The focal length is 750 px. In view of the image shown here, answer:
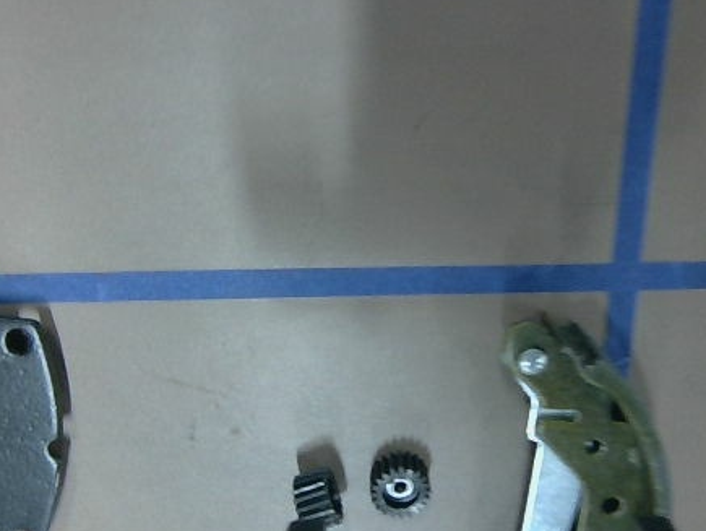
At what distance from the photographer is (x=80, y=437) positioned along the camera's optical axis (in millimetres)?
259

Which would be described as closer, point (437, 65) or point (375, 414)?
point (437, 65)

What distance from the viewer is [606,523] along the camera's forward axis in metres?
0.25

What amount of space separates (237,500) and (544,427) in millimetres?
111

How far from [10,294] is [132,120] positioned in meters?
0.07

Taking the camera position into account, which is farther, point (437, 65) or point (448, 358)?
point (448, 358)

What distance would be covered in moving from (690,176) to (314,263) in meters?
0.12

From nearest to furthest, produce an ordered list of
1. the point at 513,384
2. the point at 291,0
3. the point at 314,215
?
the point at 291,0 → the point at 314,215 → the point at 513,384

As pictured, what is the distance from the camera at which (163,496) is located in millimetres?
267

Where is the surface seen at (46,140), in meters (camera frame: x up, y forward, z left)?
(0.036, 0.227, 0.088)

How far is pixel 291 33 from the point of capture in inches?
8.55

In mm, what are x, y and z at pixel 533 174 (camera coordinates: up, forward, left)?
(28, 231, -56)

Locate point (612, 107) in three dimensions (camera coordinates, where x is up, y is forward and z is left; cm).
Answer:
(4.8, 22.5, -7.9)

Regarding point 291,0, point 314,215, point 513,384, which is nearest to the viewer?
point 291,0

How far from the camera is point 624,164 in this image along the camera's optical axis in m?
0.23

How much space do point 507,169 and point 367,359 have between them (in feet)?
0.25

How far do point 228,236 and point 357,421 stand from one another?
0.255 feet

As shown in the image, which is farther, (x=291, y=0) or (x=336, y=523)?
(x=336, y=523)

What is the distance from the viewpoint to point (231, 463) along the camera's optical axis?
264 mm

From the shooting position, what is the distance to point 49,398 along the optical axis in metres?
0.24

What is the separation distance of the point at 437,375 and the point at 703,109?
12.0cm

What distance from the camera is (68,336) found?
24.7 centimetres

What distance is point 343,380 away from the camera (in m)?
0.25
